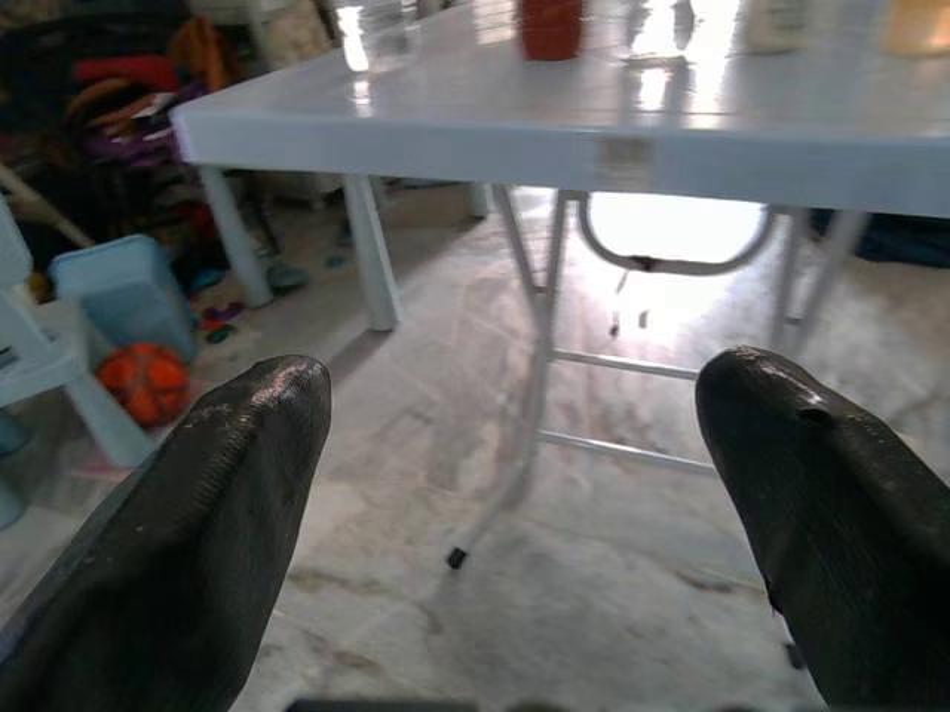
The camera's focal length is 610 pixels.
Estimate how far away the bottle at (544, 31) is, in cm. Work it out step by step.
Real size ≈ 5.2 cm
Opposite edges: (520, 31), (581, 31)
Size in the image = 581 - 520 = 61 px
Depth = focal length · real size / size in the image = 610 · 5.2 / 61 = 52.0 cm
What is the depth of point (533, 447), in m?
1.09
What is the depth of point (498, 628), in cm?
90.0
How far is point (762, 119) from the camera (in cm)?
35.0
